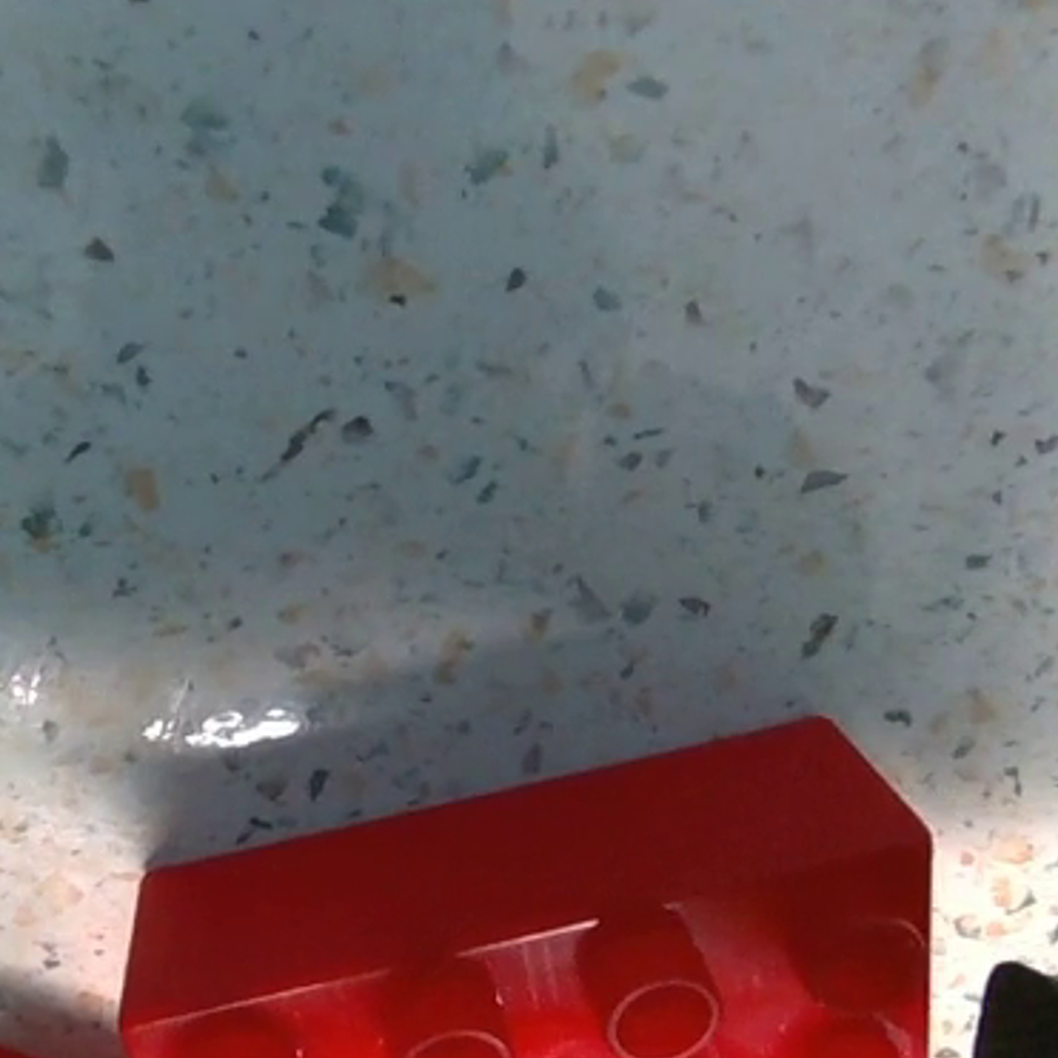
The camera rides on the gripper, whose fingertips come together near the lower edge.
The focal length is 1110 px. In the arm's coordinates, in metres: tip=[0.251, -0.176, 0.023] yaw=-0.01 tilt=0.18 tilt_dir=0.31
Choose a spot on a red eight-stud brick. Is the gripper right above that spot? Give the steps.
Red eight-stud brick: at (529, 993)
Where the gripper would land: (457, 1028)
Error right in the image ≈ 0.004 m
Error up in the image ≈ 0.007 m
Image right, in the arm's axes = (cos(yaw), sin(yaw)) = (cos(-0.01), sin(-0.01)) = (1.000, -0.010)
Image up, in the arm's axes = (-sin(yaw), cos(yaw)) = (0.010, 1.000)
Move = error right × image right + error up × image up = 0.004 × (1.000, -0.010) + 0.007 × (0.010, 1.000) = (0.004, 0.007) m
Goal = tip + move = (0.251, -0.176) + (0.004, 0.007) = (0.255, -0.169) m
Length of the move = √(0.004² + 0.007²) = 0.008 m
Lined up (within 0.02 m)? 0.008 < 0.02, so yes
